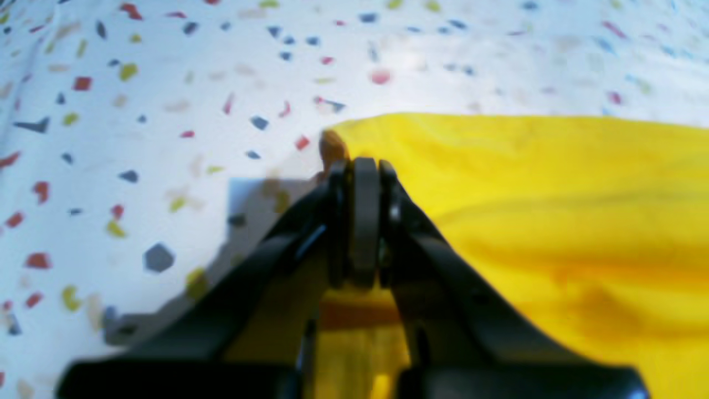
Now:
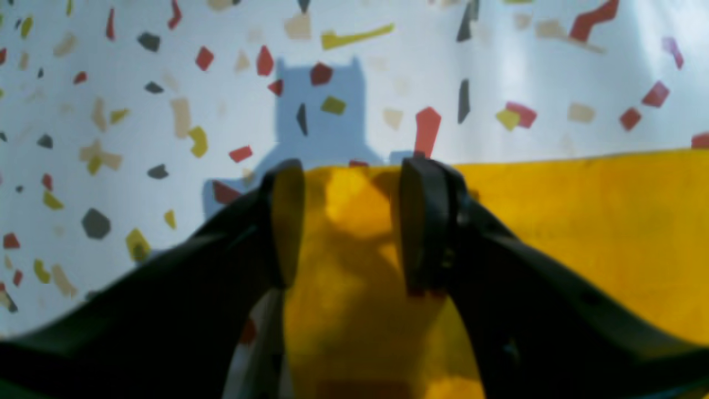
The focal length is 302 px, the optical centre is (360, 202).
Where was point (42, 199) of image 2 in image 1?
[104, 226]
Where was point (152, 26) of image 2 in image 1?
[263, 113]
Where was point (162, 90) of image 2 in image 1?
[259, 157]
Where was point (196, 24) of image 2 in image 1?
[300, 119]
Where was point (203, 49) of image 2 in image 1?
[301, 137]
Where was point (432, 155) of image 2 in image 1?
hidden
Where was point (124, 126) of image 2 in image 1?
[217, 178]
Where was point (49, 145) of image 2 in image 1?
[132, 180]
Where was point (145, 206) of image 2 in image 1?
[216, 248]
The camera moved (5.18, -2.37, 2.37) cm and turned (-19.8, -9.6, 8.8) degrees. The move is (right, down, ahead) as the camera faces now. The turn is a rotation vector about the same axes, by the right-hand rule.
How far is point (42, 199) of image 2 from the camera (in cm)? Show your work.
In image 1: (104, 226)
Lens distortion: small
With the camera's turn undone = (104, 226) rotated by (19.8, 9.6, -8.8) degrees = (177, 155)
Shift in x = 177 - 42 = 135 px
Pixels from centre = 177 - 360 = -183 px
Depth = (focal length * move right - pixels from centre * move ahead) / shift = (302 * 5.18 - (-183) * 2.37) / 135 = (1564.36 - (-433.71)) / 135 = 1998.07 / 135 = 14.8 cm
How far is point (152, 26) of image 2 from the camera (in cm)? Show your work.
In image 1: (263, 113)
Lens distortion: small
With the camera's turn undone = (263, 113) rotated by (19.8, 9.6, -8.8) degrees = (283, 5)
Shift in x = 283 - 152 = 131 px
Pixels from centre = 283 - 360 = -77 px
Depth = (focal length * move right - pixels from centre * move ahead) / shift = (302 * 5.18 - (-77) * 2.37) / 131 = (1564.36 - (-182.49)) / 131 = 1746.85 / 131 = 13.3 cm
